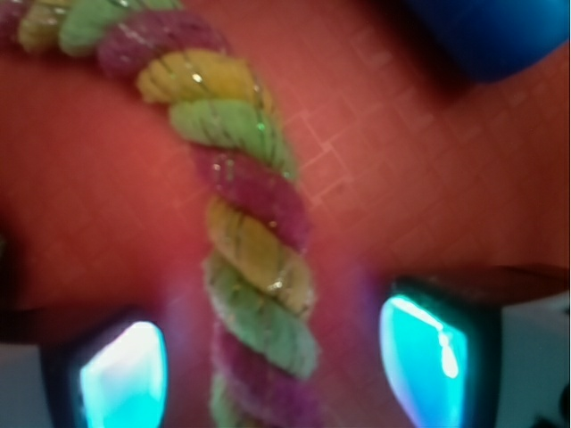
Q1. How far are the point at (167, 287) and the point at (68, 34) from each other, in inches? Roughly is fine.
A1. 2 inches.

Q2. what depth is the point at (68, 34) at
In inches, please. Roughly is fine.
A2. 2 inches.

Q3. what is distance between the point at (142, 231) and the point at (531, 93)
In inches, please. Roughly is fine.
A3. 4 inches.

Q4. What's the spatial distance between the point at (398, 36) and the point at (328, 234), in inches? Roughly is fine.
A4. 2 inches.

